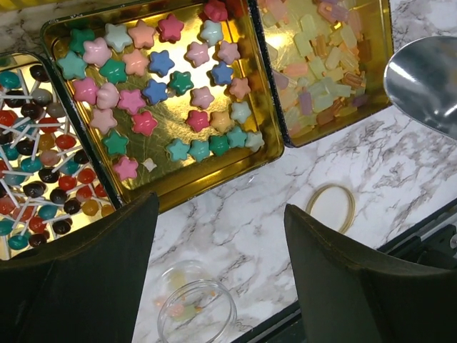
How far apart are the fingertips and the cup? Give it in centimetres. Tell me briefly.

Looks like 26.3 centimeters.

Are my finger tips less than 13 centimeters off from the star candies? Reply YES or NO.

NO

